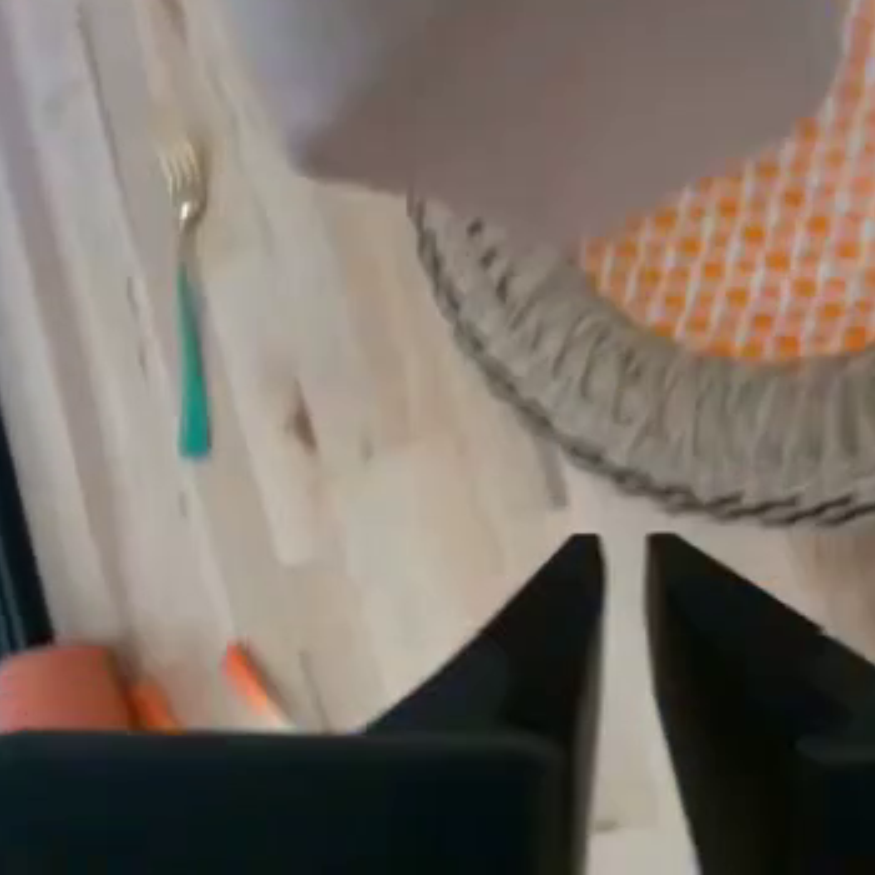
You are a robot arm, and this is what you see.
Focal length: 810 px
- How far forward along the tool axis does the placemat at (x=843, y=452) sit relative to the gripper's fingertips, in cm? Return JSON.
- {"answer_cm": 23.3}
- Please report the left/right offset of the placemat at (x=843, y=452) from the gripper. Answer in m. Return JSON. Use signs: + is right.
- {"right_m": 0.117}
